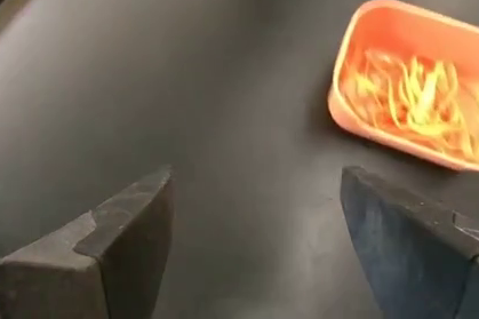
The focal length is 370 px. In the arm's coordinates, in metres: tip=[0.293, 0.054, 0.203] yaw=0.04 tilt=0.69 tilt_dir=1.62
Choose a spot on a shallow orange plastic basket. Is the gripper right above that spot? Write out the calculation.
Shallow orange plastic basket: at (394, 28)
Spot straight below the gripper: (242, 224)
Offset right in the image ≈ 0.129 m
Offset up in the image ≈ 0.155 m
Image right, in the arm's axes = (cos(yaw), sin(yaw)) = (cos(0.04), sin(0.04)) = (0.999, 0.040)
Image up, in the arm's axes = (-sin(yaw), cos(yaw)) = (-0.040, 0.999)
Move = offset right × image right + offset up × image up = 0.129 × (0.999, 0.040) + 0.155 × (-0.040, 0.999) = (0.123, 0.160) m
New position = tip + move = (0.293, 0.054) + (0.123, 0.160) = (0.416, 0.214) m
Length of the move = √(0.123² + 0.160²) = 0.202 m
Lined up (within 0.02 m)? 0.202 ≥ 0.02, so no
